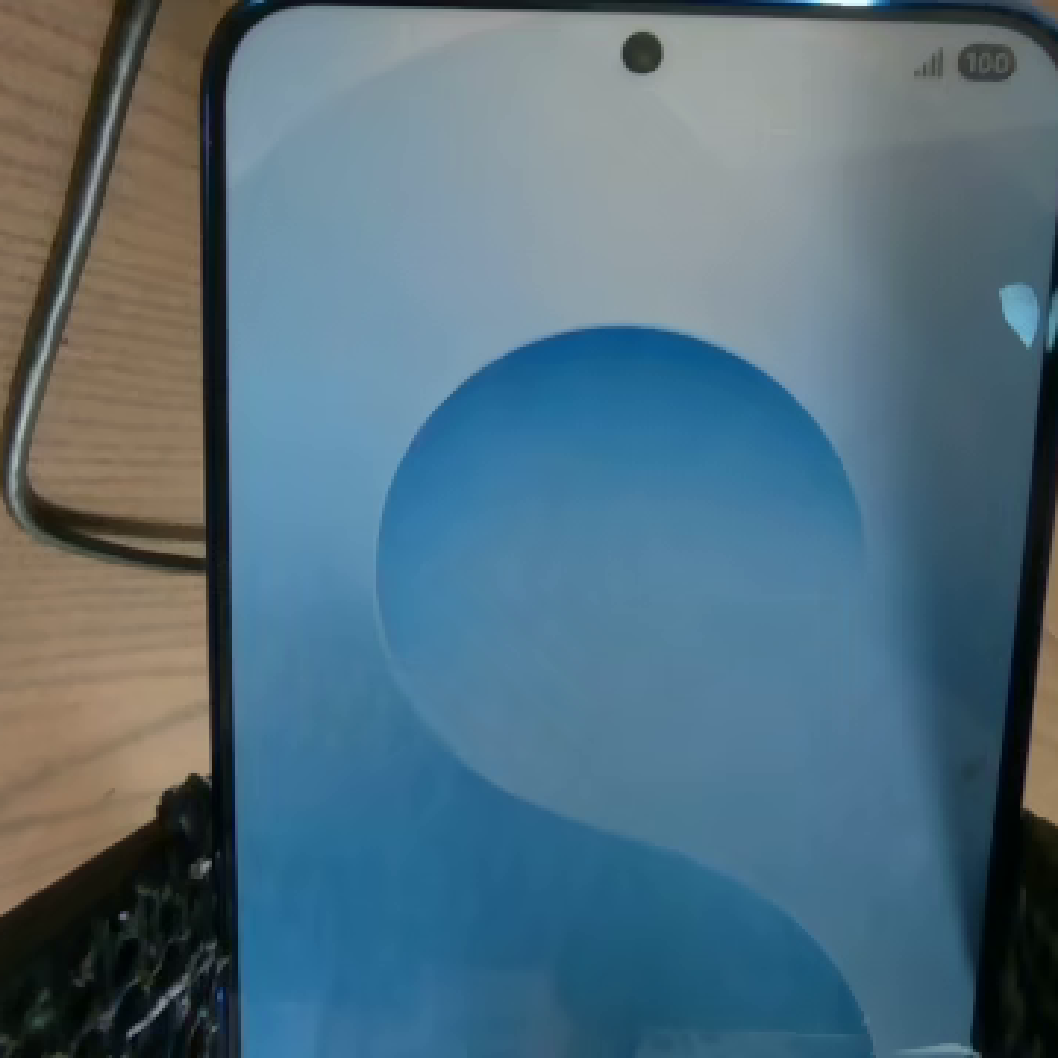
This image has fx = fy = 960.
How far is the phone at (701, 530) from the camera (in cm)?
8.5
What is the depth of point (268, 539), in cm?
8.6
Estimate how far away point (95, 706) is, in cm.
26.1
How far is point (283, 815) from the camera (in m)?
0.089
